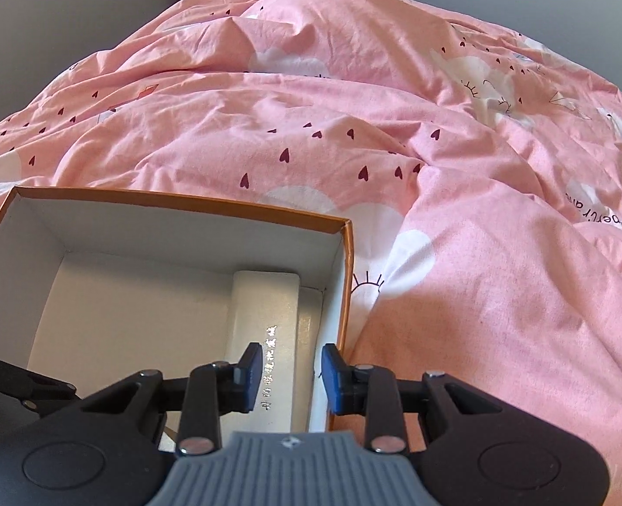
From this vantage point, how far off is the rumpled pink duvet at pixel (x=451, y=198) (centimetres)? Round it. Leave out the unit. 28
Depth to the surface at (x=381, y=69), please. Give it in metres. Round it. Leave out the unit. 0.41
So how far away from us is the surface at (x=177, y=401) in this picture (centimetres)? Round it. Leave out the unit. 8
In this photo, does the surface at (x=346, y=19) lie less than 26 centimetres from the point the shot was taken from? No.
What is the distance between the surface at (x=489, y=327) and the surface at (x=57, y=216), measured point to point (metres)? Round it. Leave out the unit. 0.37
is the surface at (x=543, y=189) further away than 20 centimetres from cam Yes.
